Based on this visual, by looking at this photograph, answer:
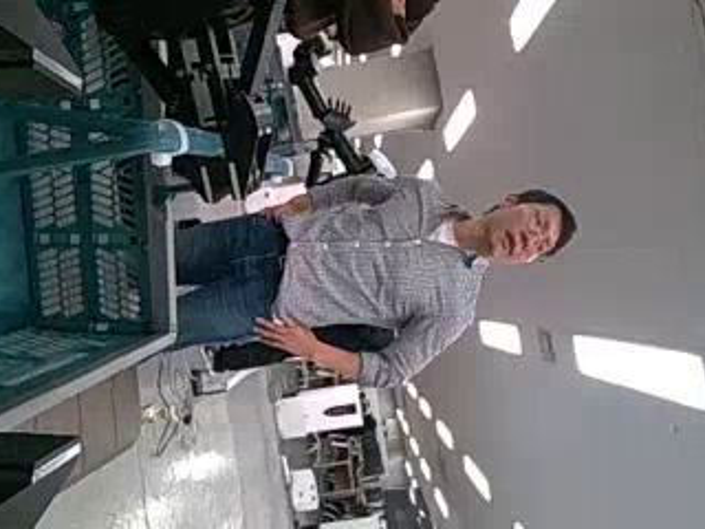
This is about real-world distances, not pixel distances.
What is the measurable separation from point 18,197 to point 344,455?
7536mm

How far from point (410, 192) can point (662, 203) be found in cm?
175.1

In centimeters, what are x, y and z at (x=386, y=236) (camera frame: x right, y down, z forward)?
(9.1, -7.7, 134.5)

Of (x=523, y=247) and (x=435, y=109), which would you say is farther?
(x=435, y=109)

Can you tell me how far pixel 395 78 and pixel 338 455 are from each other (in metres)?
5.44

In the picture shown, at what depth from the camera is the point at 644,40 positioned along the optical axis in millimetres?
2459

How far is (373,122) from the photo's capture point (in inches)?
227.32

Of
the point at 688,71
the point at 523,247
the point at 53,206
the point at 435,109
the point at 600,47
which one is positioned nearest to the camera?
the point at 53,206

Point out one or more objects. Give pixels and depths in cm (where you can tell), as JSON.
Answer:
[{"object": "handle", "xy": [73, 137]}, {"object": "crate", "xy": [29, 243], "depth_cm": 45.3}]

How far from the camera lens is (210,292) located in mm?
1332

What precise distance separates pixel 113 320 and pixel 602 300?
3.22m

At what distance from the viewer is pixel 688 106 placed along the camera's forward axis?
7.413 ft

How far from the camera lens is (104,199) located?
441 mm

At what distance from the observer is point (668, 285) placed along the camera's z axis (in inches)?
100.09

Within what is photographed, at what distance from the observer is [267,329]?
134.3cm

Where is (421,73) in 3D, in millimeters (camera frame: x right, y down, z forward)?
(813, -2287, 5801)

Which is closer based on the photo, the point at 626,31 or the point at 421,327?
the point at 421,327

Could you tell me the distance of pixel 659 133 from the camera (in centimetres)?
244.7
